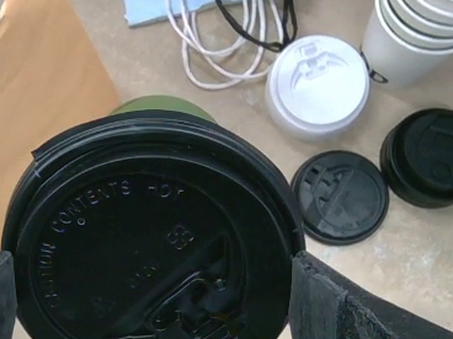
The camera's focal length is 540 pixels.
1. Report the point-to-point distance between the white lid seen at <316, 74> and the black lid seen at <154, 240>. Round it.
0.38 m
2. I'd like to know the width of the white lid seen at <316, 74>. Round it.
0.09 m
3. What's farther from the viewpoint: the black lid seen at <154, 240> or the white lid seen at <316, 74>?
The white lid
